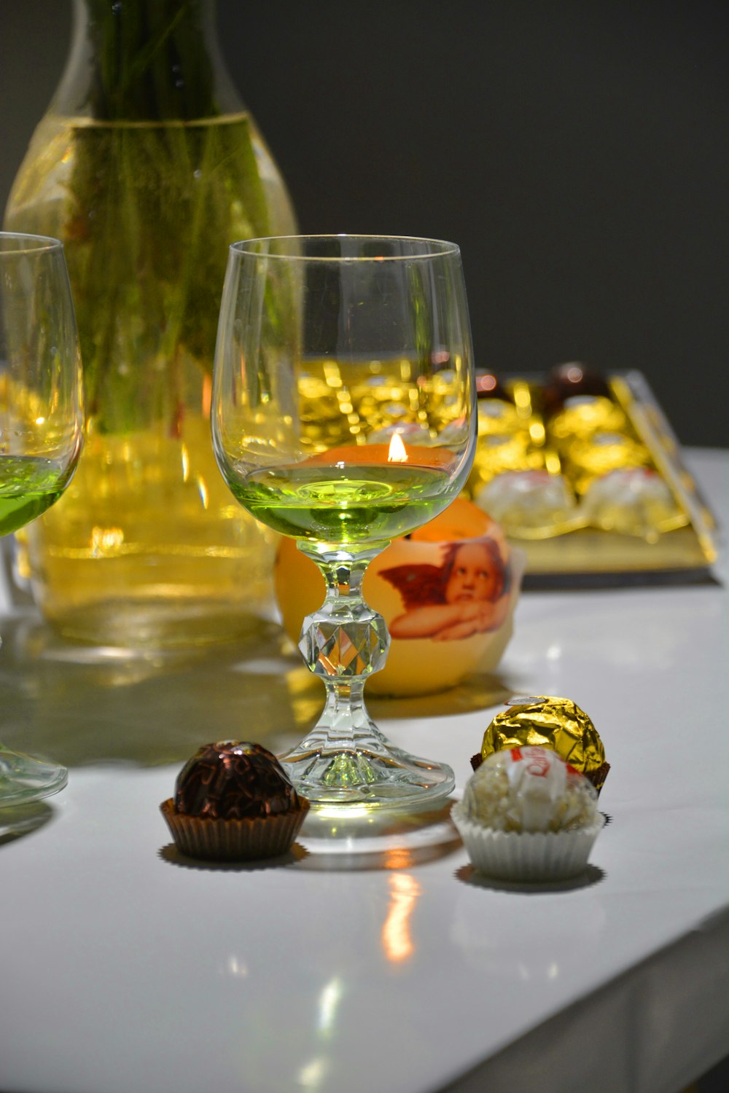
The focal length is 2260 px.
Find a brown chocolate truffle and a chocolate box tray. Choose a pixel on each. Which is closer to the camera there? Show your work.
Brown chocolate truffle: pixel (234, 804), depth ≈ 51.1 cm
Chocolate box tray: pixel (613, 546), depth ≈ 77.9 cm
Comparison: 51.1 < 77.9
Closer: brown chocolate truffle
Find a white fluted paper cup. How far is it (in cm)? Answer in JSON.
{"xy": [525, 849], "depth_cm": 50.0}
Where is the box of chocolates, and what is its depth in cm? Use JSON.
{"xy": [589, 479], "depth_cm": 86.3}
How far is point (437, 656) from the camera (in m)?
0.64
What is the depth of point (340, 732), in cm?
57.2
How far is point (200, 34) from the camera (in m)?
0.68
